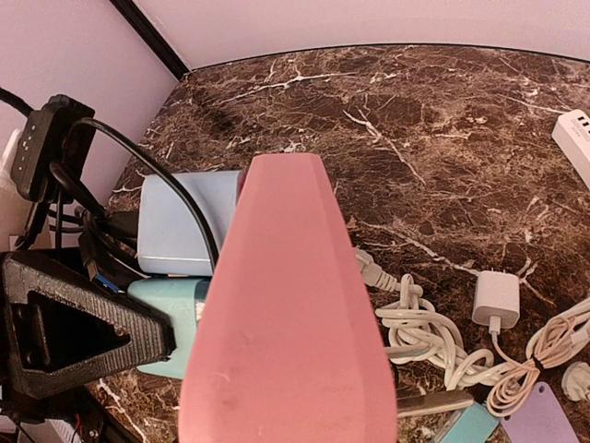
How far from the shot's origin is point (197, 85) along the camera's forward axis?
64.6 centimetres

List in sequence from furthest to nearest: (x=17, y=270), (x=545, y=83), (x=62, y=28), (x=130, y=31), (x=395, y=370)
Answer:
(x=130, y=31), (x=62, y=28), (x=545, y=83), (x=395, y=370), (x=17, y=270)

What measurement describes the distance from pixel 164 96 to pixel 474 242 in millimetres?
762

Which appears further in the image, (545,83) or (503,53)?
(503,53)

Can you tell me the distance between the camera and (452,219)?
30.6cm

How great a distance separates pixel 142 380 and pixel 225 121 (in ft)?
1.439

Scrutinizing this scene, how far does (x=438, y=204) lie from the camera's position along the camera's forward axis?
319 millimetres

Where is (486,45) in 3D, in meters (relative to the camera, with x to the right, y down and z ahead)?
(0.334, -0.294, 0.398)

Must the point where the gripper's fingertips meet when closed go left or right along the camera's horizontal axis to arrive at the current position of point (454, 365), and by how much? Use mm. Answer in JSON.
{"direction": "right", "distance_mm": 137}

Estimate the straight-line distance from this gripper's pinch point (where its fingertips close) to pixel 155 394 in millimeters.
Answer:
353

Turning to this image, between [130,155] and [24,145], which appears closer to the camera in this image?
[24,145]

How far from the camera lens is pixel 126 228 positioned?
133 millimetres

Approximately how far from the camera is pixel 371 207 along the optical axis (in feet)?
1.153

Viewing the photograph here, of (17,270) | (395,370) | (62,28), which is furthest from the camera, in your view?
(62,28)

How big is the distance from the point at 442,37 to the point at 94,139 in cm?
70.9

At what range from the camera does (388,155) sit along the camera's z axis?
372mm

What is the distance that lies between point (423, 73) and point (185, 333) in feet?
1.536

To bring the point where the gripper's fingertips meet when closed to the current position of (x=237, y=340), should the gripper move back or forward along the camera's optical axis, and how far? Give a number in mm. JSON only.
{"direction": "back", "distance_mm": 47}

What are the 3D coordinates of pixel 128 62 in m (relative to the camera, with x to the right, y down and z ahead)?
(-0.374, -0.378, 0.620)

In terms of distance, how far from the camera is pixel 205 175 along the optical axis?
0.392 feet

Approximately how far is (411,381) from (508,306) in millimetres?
111

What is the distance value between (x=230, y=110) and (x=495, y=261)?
48.3 cm

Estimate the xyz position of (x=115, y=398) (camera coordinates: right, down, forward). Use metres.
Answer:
(-0.251, 0.259, 0.369)

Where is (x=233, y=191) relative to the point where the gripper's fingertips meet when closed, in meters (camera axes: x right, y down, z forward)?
(-0.020, -0.063, 0.022)

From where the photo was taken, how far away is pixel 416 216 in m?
0.324

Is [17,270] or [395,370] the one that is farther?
[395,370]

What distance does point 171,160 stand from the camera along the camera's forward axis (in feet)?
1.801
